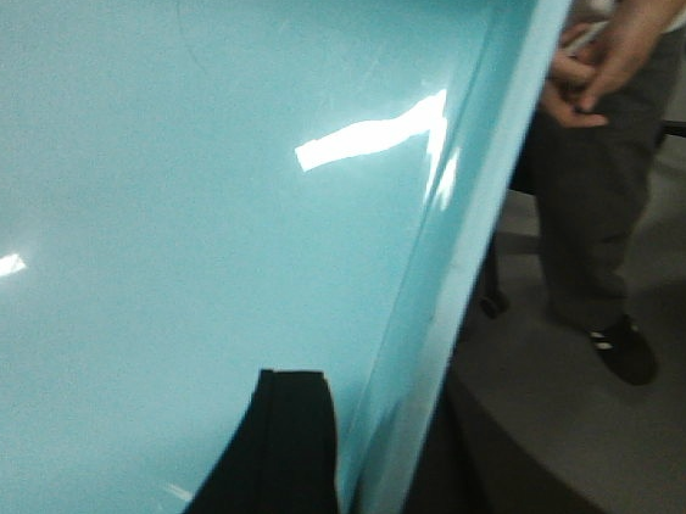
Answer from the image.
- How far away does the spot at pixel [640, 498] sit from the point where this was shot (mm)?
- I'd say 1112 millimeters.
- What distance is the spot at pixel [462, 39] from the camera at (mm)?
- Its depth is about 175 millimeters.
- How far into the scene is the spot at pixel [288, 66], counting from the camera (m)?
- Depth: 0.185 meters.
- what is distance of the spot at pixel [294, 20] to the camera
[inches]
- The depth is 7.1 inches.
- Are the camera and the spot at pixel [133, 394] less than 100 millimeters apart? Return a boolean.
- False
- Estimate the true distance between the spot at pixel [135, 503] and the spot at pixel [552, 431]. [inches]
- The distance is about 45.1 inches.
